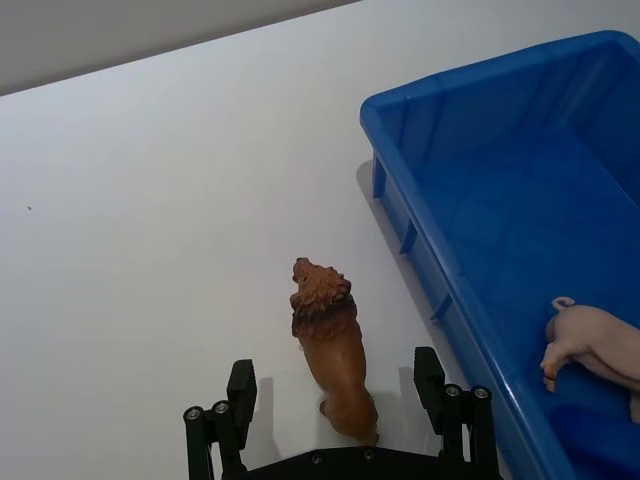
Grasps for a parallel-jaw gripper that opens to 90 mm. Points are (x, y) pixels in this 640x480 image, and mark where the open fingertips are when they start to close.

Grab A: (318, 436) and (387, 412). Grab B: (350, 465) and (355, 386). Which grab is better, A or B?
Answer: A

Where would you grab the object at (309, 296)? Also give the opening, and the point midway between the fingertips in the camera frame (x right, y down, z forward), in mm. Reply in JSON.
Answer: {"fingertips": [[276, 366], [377, 338]], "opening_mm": 49, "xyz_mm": [3, 56, 186]}

